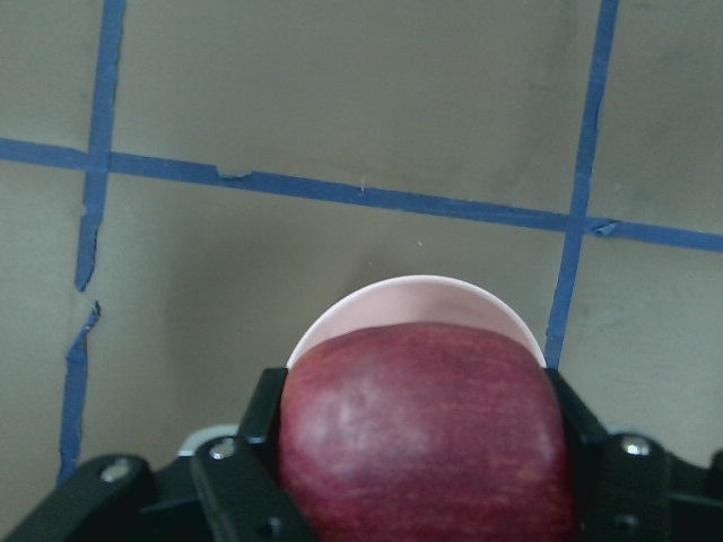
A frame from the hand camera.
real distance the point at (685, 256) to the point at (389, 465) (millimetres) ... 259
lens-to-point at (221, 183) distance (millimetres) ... 258
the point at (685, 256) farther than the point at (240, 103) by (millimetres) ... 42
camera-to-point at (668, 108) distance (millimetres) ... 287
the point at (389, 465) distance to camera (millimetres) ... 112
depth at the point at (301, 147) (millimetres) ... 262
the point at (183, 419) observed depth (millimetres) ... 268
